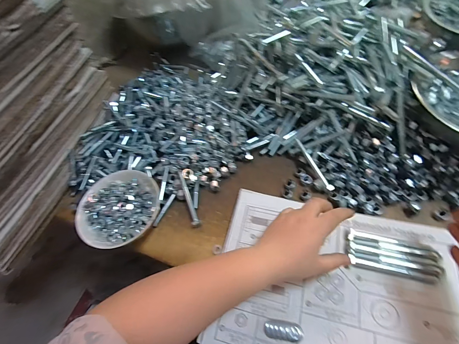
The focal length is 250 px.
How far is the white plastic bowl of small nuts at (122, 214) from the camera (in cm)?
41.4
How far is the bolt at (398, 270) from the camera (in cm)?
32.7
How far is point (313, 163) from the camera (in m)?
0.42
